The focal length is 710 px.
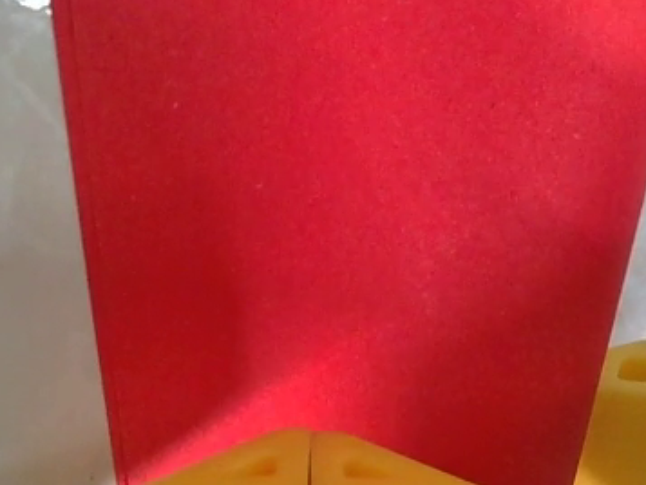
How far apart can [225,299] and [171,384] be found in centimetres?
1.3

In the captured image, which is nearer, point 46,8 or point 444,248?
point 46,8

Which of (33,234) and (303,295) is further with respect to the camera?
(303,295)

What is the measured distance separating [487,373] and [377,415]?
0.021 m

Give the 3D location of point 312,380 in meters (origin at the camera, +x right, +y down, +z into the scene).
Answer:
(-0.002, 0.019, 0.101)

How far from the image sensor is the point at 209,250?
8.4 cm

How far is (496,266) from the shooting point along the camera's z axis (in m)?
0.107

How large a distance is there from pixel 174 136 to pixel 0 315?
2.6 centimetres

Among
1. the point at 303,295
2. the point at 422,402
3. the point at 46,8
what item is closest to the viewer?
the point at 46,8

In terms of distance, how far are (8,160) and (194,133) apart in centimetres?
1.9

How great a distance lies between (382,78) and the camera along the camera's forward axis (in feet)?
0.278

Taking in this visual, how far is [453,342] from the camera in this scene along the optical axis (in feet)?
0.364

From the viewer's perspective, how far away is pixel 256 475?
0.080 metres

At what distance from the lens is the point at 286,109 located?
0.081m

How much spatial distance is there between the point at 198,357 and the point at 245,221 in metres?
0.019

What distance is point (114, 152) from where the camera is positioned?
7.4cm

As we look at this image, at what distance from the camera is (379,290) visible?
0.327 feet

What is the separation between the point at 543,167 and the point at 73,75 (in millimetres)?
65

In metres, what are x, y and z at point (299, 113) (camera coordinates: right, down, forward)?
(-0.003, -0.015, 0.082)

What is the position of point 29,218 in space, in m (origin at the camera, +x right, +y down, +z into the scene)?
(-0.030, -0.003, 0.072)

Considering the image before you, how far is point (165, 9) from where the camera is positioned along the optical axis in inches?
2.75

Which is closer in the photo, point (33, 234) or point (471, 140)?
point (33, 234)

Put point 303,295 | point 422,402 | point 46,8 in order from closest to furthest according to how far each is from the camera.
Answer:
point 46,8, point 303,295, point 422,402
